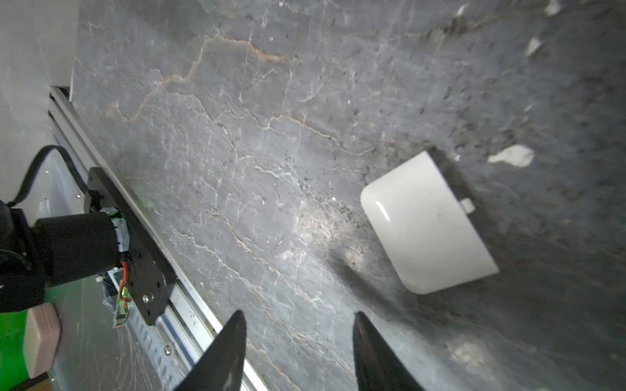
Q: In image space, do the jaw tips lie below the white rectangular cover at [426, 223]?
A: yes
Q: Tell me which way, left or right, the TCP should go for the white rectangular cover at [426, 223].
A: right
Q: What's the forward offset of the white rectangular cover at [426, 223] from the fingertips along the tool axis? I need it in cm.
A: 1.6
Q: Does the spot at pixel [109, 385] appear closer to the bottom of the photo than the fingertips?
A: yes
